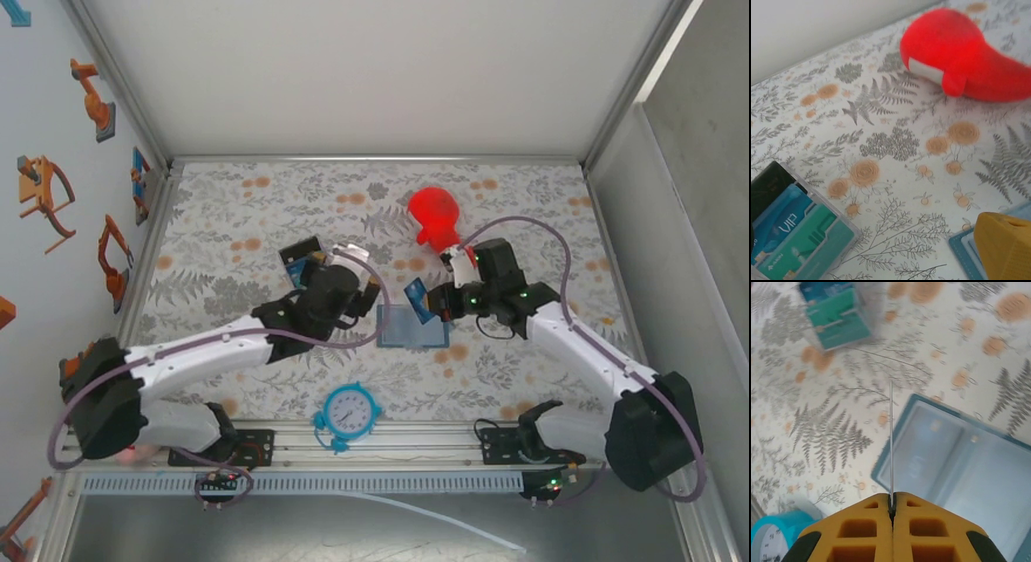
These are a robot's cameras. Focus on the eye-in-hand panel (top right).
gripper tip distance to the red plush toy at pixel (965, 52): 0.295m
